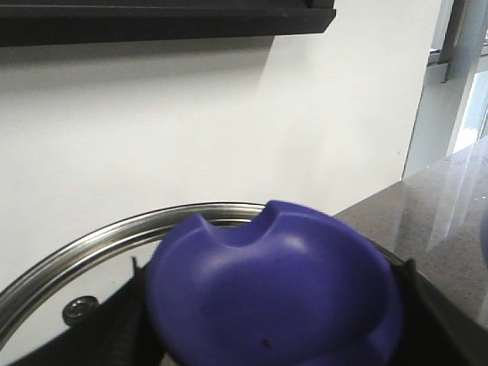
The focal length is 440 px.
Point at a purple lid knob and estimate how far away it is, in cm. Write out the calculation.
Position in the image: (279, 305)
Edges: (155, 326), (394, 281)
Apparent size = √((394 - 155)² + (326 - 281)²) = 243 px
Actual size ≈ 5.5 cm
Distance = focal length × actual size / apparent size = 440 × 5.5 / 243 = 10.0 cm
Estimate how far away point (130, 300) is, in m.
0.094
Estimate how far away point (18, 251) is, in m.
0.354
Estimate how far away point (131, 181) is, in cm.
41.1
